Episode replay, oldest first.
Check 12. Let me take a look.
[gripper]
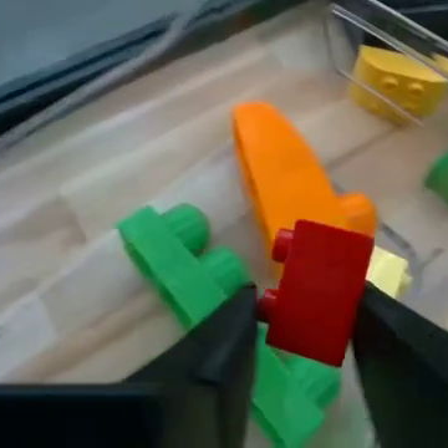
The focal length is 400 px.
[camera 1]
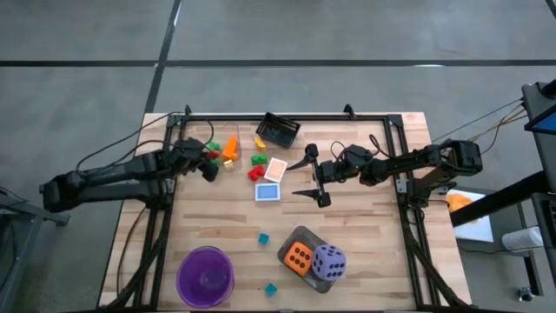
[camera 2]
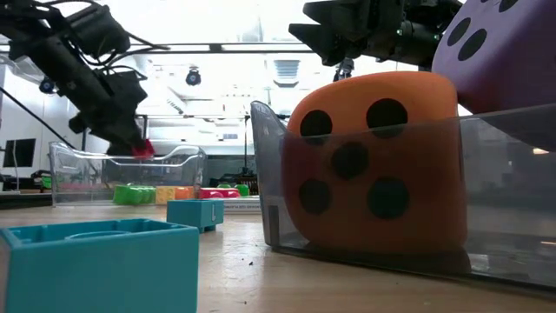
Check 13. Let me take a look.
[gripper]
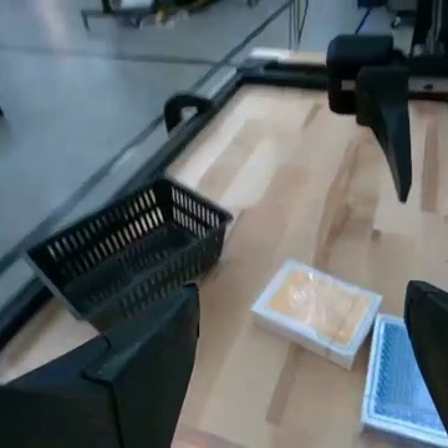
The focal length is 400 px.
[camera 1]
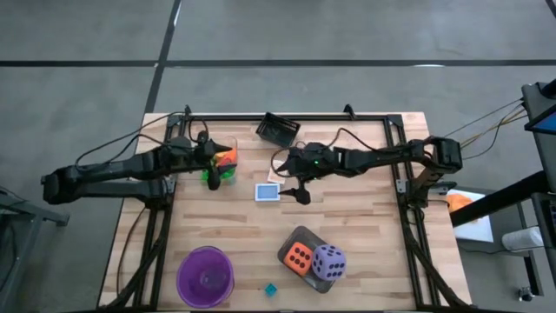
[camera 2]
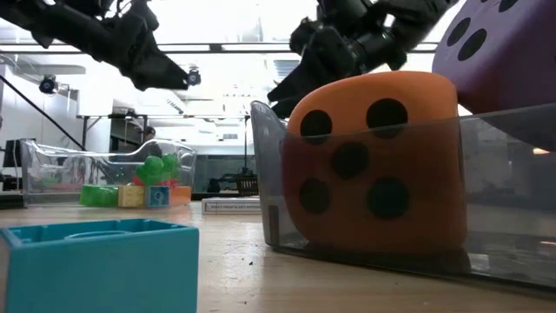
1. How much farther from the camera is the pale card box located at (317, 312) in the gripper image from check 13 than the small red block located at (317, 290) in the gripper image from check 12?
0.237 metres.
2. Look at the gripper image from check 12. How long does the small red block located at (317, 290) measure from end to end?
0.030 metres.
